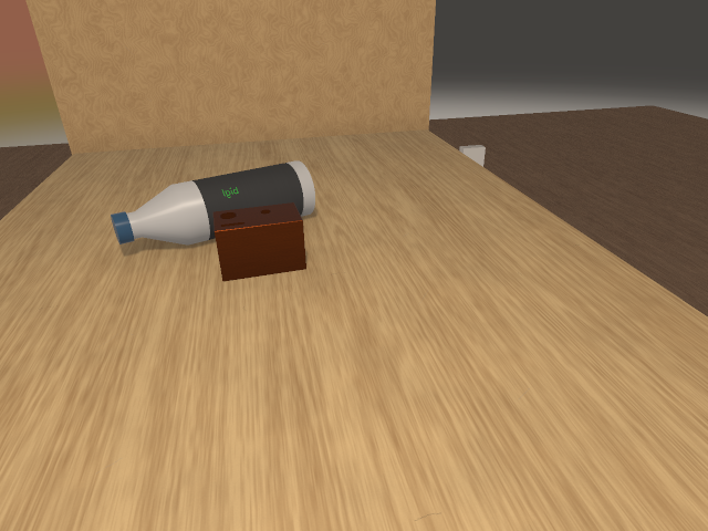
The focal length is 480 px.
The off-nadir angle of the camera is 61°.
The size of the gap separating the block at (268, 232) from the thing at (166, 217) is 2.4 centimeters.
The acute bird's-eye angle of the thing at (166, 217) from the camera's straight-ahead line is 58°.
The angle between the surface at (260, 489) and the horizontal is 0°.
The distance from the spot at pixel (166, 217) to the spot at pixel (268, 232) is 11.4 centimeters.
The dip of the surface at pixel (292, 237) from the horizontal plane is 90°.
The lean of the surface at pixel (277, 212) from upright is 90°.
